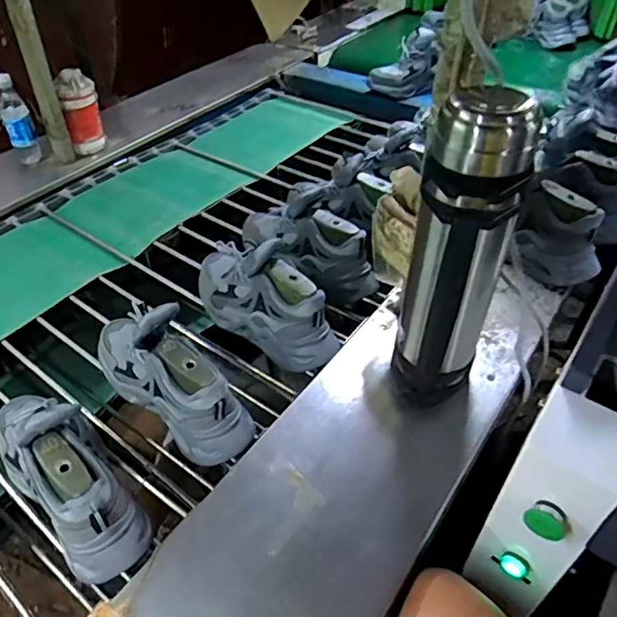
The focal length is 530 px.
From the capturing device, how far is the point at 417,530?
63.3 centimetres

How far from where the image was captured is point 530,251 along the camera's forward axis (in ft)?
3.11

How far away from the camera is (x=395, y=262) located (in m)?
0.78

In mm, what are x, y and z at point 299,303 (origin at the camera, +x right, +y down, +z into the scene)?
(-15, -8, 794)

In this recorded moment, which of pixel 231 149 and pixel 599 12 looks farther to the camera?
pixel 599 12

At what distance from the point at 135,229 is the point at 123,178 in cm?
24.8

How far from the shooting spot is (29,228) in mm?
1079

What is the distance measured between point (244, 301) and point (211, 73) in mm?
1132

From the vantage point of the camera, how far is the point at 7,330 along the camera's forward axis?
0.89m

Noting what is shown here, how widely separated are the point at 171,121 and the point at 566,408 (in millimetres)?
1283

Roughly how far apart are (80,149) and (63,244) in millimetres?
339

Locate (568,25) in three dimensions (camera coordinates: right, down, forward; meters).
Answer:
(0.917, -1.005, 1.948)

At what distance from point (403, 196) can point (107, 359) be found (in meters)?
0.50

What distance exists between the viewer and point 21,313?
3.013ft

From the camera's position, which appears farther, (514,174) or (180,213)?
(180,213)

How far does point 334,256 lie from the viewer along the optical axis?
3.012ft

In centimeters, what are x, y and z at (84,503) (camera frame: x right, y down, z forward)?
(-23.5, 20.5, 54.7)

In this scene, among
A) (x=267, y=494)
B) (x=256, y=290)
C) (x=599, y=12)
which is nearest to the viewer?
(x=267, y=494)

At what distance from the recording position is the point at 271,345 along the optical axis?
842 millimetres

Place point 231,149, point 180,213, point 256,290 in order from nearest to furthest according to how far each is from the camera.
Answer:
1. point 256,290
2. point 180,213
3. point 231,149

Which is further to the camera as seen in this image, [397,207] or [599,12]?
[599,12]

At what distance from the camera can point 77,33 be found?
153.5 centimetres

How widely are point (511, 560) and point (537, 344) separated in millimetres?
324
